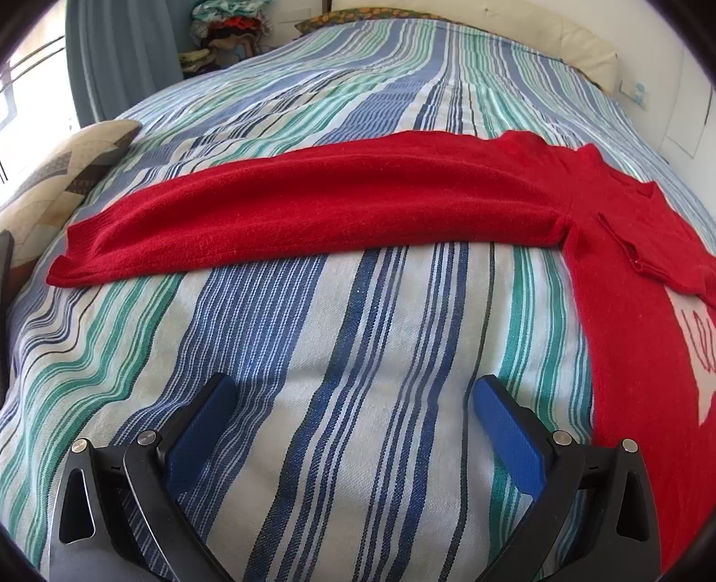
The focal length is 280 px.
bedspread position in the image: [357, 360]
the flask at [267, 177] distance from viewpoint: Not in frame
